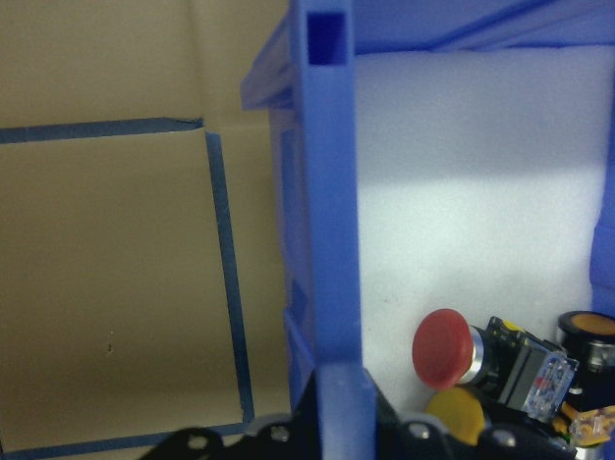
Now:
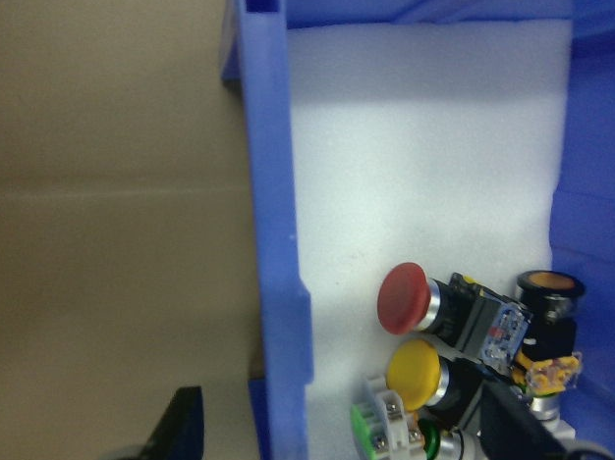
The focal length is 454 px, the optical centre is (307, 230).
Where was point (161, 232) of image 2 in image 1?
out of view
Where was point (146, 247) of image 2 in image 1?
out of view
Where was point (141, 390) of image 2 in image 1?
out of view
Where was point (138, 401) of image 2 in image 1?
out of view
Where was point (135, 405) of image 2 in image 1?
out of view
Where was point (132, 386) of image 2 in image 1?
out of view
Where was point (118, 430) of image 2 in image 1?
out of view
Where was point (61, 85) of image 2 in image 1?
out of view
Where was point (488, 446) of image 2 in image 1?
on the gripper
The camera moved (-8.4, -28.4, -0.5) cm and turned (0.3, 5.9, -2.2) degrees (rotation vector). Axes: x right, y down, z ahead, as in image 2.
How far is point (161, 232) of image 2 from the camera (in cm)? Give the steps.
Match in image 1: out of view, so can't triangulate
Estimated depth: about 23.4 cm
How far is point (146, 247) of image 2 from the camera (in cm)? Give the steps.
Match in image 1: out of view, so can't triangulate
Estimated depth: about 23.4 cm
